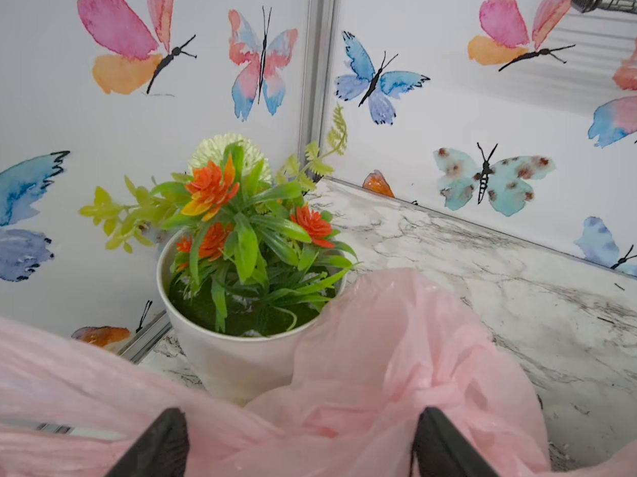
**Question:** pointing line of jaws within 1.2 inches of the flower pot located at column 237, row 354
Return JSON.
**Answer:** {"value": false}

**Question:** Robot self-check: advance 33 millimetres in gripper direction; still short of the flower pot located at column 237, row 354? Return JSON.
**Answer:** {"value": true}

